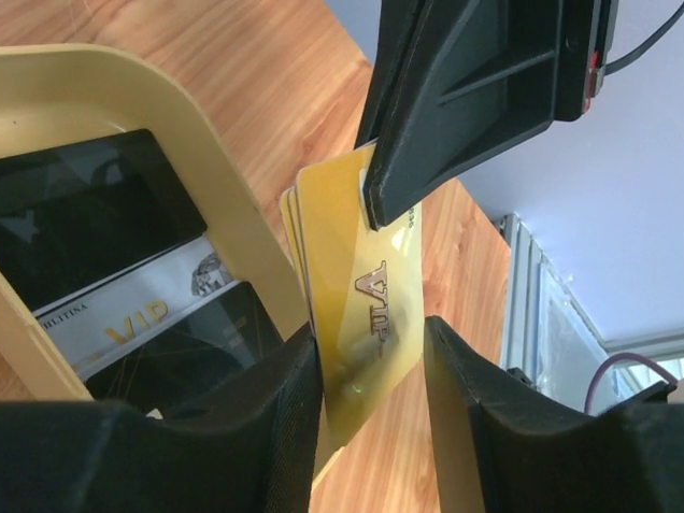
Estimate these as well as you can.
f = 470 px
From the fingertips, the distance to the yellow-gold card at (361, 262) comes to 0.029 m.
